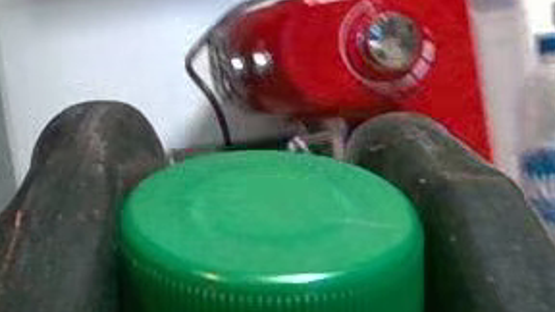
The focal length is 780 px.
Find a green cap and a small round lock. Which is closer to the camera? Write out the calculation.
Green cap: at (272, 266), depth: about 6.3 cm
Small round lock: at (392, 37), depth: about 63.0 cm
Comparison: 6.3 < 63.0
Closer: green cap
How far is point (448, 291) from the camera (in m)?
0.07
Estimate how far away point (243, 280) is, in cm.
6.1
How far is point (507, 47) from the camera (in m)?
0.66
